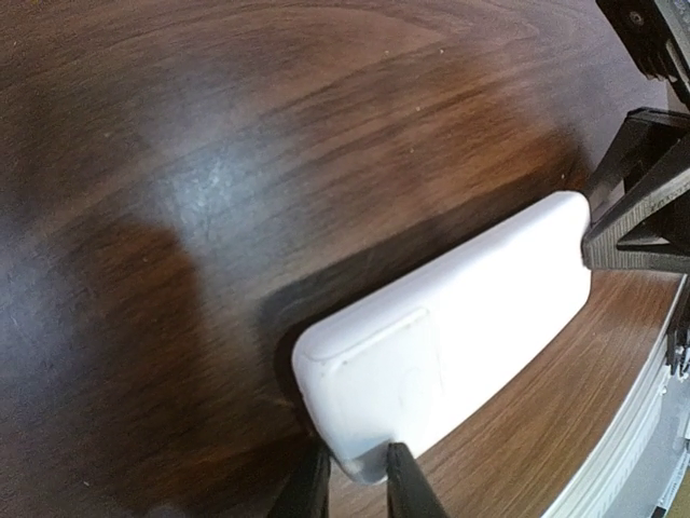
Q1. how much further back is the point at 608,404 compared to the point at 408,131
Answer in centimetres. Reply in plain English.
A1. Taking the point at 408,131 as the reference, the point at 608,404 is farther away by 9.5 centimeters.

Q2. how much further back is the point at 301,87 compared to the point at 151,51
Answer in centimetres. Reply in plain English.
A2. Taking the point at 151,51 as the reference, the point at 301,87 is farther away by 2.0 centimeters.

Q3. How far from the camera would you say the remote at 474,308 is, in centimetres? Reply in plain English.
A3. The remote at 474,308 appears at a camera distance of 10.0 centimeters.

